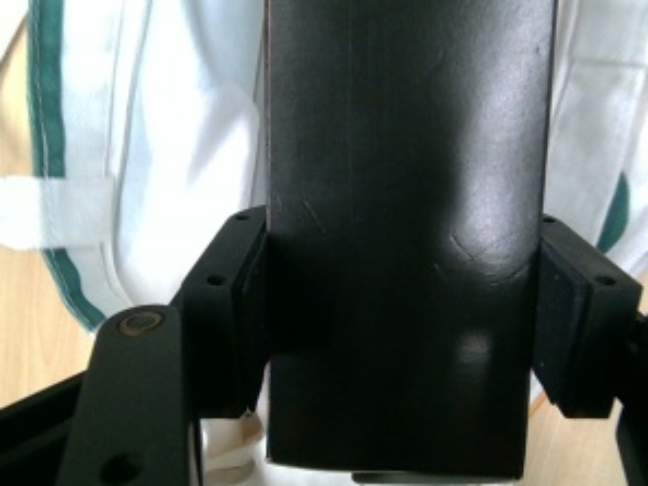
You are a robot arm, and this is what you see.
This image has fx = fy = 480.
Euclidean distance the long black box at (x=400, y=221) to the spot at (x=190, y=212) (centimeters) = 14
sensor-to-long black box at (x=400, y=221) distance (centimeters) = 9
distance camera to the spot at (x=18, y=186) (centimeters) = 16
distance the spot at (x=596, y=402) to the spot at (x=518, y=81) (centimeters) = 6
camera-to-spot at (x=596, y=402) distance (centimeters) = 8
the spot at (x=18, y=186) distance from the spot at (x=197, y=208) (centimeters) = 6
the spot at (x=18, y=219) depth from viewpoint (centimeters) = 16
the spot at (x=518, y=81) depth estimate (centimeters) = 8
